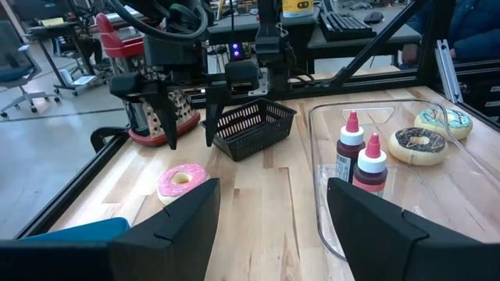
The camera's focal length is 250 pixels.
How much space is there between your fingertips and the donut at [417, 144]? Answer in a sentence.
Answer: The gap from the gripper tips to the donut at [417, 144] is around 36.6 centimetres.
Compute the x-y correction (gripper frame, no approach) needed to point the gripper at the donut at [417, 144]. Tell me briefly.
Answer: The gripper should go 24.2 centimetres right and 7.8 centimetres down.
